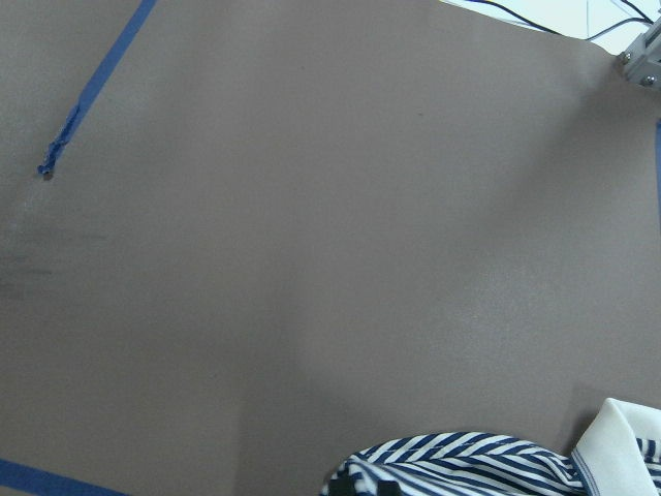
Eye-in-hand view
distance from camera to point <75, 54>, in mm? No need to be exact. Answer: 318
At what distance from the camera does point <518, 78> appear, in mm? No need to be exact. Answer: 374
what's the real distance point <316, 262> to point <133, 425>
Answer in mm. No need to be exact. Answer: 126
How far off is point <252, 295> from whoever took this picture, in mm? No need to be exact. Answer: 268
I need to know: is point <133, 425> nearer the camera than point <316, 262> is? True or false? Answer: true
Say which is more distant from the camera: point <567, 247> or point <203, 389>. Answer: point <567, 247>
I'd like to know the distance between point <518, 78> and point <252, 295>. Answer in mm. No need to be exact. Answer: 269
